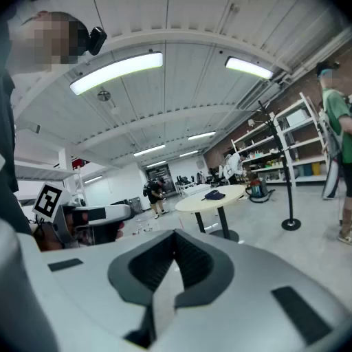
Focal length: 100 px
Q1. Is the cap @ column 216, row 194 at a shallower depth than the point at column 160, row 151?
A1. Yes.

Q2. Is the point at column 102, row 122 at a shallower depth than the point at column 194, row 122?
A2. Yes.

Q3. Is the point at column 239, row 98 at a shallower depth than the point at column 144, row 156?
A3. Yes.

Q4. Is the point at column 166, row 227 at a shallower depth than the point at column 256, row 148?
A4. Yes.

